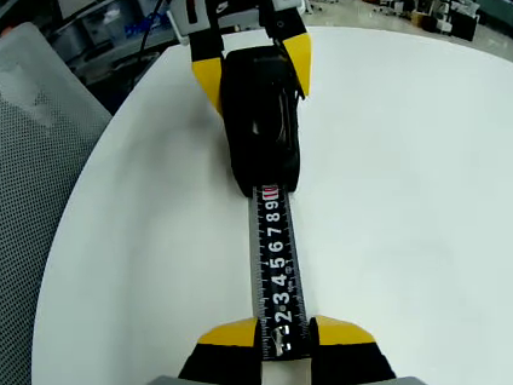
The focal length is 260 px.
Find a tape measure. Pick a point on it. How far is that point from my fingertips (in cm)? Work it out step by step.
Where the fingertips would meet: at (296, 315), depth ≈ 12.5 cm
Tape measure: at (277, 289), depth ≈ 12.5 cm
Ahead = object depth − fingertip depth = 12.5 − 12.5 = 0.0 cm
Right of the fingertips ≈ -1.0 cm
Down from the fingertips ≈ -1.5 cm
Straight-line distance = √(ahead² + right² + down²) = √(0.0² + (-1.0)² + (-1.5)²) = 1.8 cm
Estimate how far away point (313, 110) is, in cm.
24.5
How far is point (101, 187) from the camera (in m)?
0.192
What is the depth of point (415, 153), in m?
0.206
